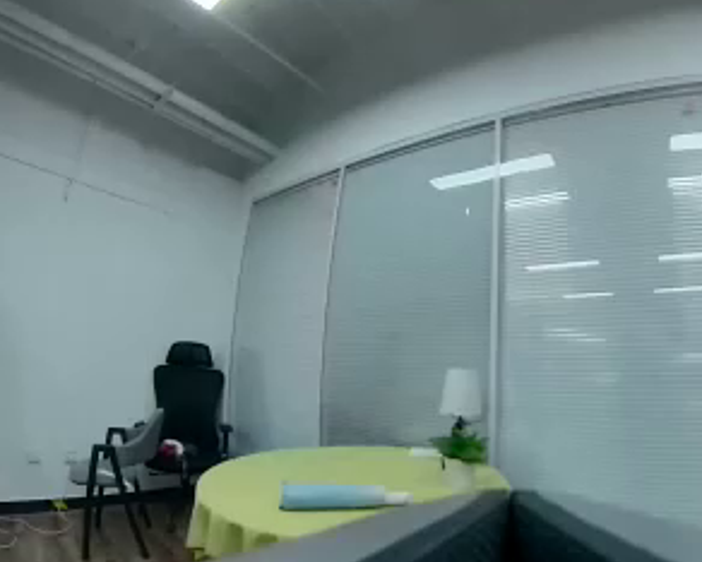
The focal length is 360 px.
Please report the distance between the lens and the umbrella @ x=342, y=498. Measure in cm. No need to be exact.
Approximately 87 cm.
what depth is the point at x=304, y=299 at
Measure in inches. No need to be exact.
I'd estimate 96 in.
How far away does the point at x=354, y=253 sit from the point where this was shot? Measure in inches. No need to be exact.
Around 87 in.
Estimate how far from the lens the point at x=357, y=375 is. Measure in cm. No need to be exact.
198 cm.
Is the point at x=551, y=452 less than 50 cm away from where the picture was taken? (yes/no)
no
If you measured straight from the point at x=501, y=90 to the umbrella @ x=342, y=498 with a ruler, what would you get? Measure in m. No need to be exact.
2.00 m
